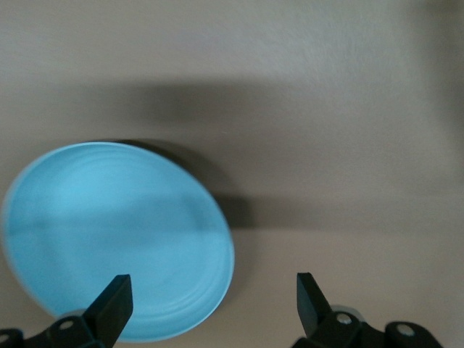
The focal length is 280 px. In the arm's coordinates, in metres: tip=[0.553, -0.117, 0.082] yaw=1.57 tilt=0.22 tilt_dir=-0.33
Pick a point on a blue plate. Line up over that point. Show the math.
Blue plate: pixel (96, 212)
Where the gripper would land: (227, 210)
Gap right in the picture ≈ -0.120 m
Gap up in the picture ≈ -0.002 m
Picture right, in the arm's axes = (cos(yaw), sin(yaw)) = (cos(1.57), sin(1.57)) = (0.001, 1.000)
Picture up, in the arm's axes = (-sin(yaw), cos(yaw)) = (-1.000, 0.001)
Move = gap right · picture right + gap up · picture up = -0.120 · (0.001, 1.000) + (-0.002) · (-1.000, 0.001) = (0.002, -0.120) m
New position = tip + move = (0.553, -0.117) + (0.002, -0.120) = (0.555, -0.237) m
Distance to move = √(0.002² + (-0.120)²) = 0.120 m
Lined up before the move (within 0.02 m)? 0.120 ≥ 0.02, so no
